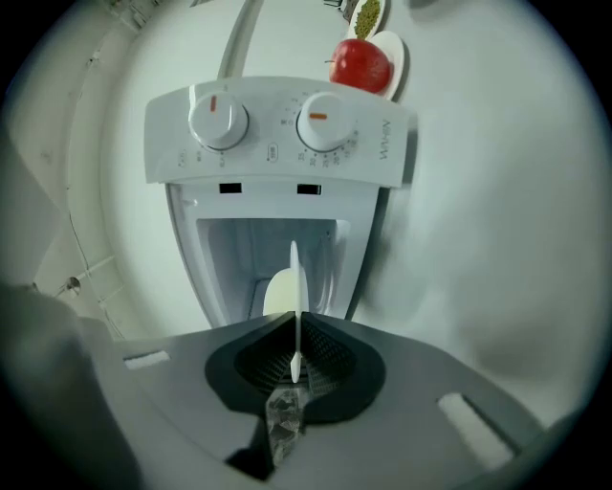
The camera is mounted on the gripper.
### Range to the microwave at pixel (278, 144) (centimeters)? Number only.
10.1

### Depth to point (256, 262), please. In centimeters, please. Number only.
45.9

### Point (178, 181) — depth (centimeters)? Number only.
10.1

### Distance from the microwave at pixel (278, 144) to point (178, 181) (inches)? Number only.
3.8

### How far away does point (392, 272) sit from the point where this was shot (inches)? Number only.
6.3

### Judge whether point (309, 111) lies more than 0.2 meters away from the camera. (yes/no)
no

